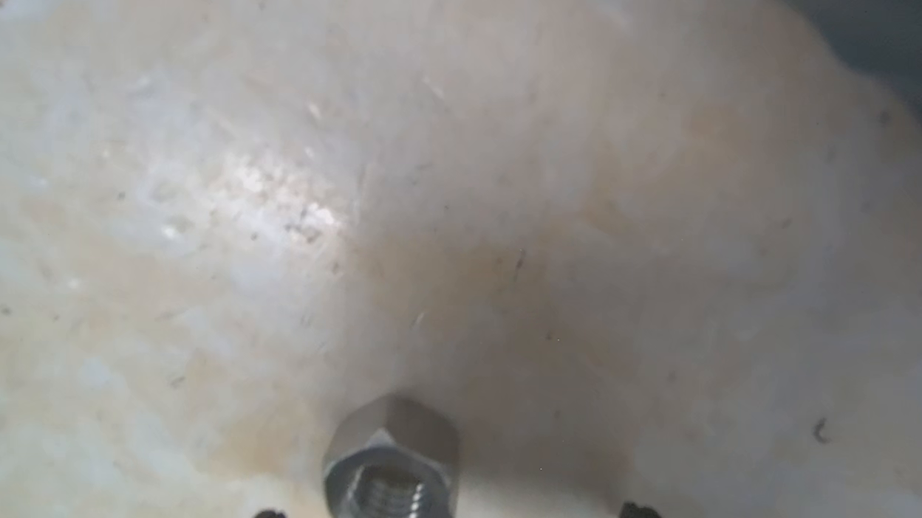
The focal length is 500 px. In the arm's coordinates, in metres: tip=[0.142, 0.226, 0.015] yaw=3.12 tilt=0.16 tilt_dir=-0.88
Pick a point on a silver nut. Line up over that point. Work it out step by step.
Silver nut: pixel (391, 458)
Spot straight below the gripper: (461, 513)
Error right in the picture ≈ -0.012 m
Error up in the picture ≈ 0.013 m
Picture right, in the arm's axes = (cos(yaw), sin(yaw)) = (cos(3.12), sin(3.12)) = (-1.000, 0.022)
Picture up, in the arm's axes = (-sin(yaw), cos(yaw)) = (-0.022, -1.000)
Move = error right · picture right + error up · picture up = -0.012 · (-1.000, 0.022) + 0.013 · (-0.022, -1.000) = (0.012, -0.013) m
New position = tip + move = (0.142, 0.226) + (0.012, -0.013) = (0.154, 0.213) m
Length of the move = √(0.012² + (-0.013)²) = 0.018 m
Lined up already (within 0.02 m)? 0.018 < 0.02, so yes
